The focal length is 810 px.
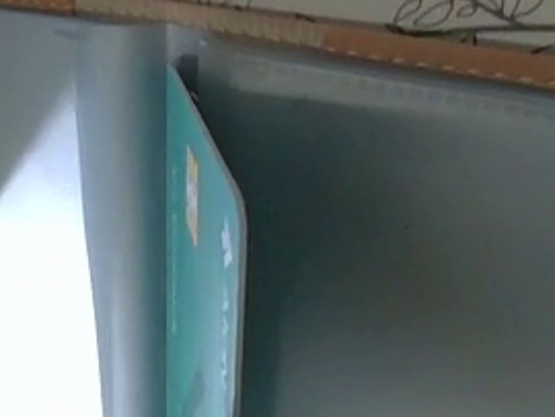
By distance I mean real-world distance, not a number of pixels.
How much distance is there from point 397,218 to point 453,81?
0.81 inches

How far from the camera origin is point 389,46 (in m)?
0.10

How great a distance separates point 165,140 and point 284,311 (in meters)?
0.03

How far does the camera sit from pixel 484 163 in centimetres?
10.4

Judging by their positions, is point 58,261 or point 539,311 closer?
point 539,311

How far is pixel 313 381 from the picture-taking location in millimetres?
128

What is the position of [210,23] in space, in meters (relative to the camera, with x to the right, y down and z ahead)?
(-0.010, -0.027, 0.115)

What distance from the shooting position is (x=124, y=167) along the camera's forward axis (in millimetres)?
126

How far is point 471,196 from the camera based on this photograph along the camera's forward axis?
0.11 meters

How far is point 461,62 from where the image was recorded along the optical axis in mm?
101

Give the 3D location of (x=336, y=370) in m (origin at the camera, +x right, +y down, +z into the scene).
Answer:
(0.009, 0.025, 0.125)

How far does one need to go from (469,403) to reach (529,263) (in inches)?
0.94

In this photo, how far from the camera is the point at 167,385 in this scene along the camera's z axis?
0.14 metres

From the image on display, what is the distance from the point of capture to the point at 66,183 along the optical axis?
0.13 metres

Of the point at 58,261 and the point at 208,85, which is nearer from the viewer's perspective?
the point at 208,85

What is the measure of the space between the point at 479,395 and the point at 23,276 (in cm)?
8.3

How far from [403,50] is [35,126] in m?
0.06

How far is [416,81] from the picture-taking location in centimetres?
10.4

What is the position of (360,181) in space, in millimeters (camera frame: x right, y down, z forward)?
(11, -4, 112)
